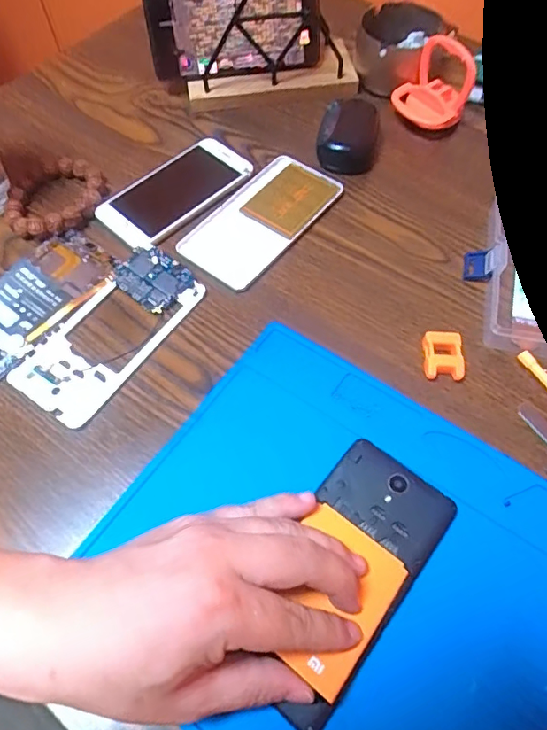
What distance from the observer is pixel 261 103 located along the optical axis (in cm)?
50.2

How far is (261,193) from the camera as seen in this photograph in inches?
17.21

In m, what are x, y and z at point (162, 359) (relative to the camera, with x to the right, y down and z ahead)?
(-0.080, -0.004, 0.360)

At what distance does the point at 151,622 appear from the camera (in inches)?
8.32

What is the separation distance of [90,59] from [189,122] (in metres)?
0.168

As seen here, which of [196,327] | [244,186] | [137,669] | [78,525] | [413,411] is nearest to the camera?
[137,669]

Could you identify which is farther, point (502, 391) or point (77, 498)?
point (502, 391)

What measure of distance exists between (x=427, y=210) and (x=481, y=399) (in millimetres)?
184

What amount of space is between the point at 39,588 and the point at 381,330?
0.883 ft

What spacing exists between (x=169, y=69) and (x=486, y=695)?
558 millimetres

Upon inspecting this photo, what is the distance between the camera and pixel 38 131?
0.498 metres

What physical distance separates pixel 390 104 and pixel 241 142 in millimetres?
149

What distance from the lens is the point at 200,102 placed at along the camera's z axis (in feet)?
1.612

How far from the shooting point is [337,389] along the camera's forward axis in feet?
1.136

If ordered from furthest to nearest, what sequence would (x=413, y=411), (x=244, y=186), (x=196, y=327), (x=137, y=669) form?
(x=244, y=186) > (x=196, y=327) > (x=413, y=411) > (x=137, y=669)

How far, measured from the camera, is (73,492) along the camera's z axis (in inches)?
12.39

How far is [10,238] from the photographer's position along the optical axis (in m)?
0.418

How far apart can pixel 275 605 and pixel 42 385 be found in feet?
0.730

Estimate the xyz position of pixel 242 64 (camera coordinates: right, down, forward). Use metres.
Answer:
(-0.030, -0.298, 0.495)

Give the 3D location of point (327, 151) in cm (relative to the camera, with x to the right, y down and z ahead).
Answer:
(4.8, -19.0, 44.4)

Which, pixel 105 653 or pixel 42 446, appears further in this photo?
pixel 42 446

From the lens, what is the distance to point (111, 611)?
21.6cm
